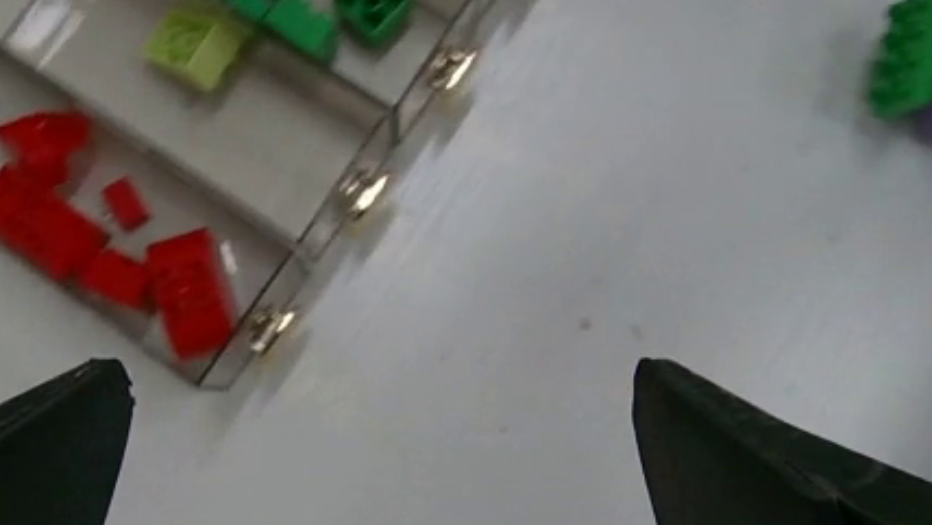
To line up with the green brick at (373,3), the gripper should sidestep left.
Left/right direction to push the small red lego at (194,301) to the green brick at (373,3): right.
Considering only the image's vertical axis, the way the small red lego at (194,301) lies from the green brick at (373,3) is down.
